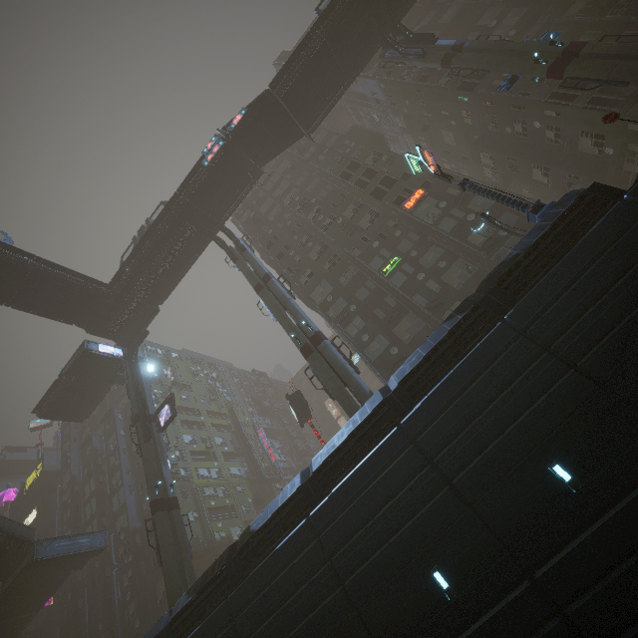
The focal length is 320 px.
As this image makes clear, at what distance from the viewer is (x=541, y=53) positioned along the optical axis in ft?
69.0

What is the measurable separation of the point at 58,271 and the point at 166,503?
23.2 m

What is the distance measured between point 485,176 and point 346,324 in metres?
24.8

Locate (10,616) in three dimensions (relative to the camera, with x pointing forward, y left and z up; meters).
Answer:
(31.08, 30.06, -28.99)

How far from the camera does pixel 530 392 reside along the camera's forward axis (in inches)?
445

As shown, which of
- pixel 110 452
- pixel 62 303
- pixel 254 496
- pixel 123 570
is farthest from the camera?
pixel 254 496

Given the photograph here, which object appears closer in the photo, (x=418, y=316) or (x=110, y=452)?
(x=418, y=316)

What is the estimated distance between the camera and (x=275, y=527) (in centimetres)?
1586

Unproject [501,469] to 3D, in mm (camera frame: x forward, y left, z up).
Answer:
(11008, -6312, -5177)

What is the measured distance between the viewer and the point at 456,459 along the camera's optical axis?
11891 millimetres

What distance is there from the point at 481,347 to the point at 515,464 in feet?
13.9

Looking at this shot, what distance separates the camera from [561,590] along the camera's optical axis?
30.3ft

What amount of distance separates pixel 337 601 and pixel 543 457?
9545mm

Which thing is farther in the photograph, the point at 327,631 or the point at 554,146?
the point at 554,146

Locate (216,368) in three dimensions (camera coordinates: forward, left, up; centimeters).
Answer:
(7275, 2330, -1125)

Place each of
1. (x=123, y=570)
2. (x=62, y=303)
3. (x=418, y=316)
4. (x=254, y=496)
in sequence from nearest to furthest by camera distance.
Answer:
(x=418, y=316), (x=62, y=303), (x=123, y=570), (x=254, y=496)

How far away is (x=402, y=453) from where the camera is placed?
43.4 ft

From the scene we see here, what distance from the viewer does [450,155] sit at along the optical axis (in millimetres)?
41875

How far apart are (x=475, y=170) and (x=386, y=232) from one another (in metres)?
17.9

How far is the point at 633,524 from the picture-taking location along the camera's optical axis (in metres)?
8.91

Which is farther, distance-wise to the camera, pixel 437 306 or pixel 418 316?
pixel 418 316

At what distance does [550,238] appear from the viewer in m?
13.1

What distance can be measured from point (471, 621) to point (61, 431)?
68.2m
